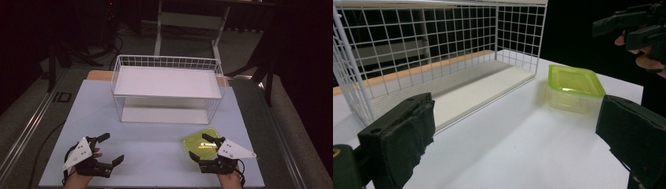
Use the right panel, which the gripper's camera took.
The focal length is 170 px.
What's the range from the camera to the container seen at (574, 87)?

roughly 13.3 inches

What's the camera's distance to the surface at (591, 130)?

roughly 12.0 inches

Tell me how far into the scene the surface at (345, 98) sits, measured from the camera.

roughly 11.8 inches

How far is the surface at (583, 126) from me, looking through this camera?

roughly 12.3 inches

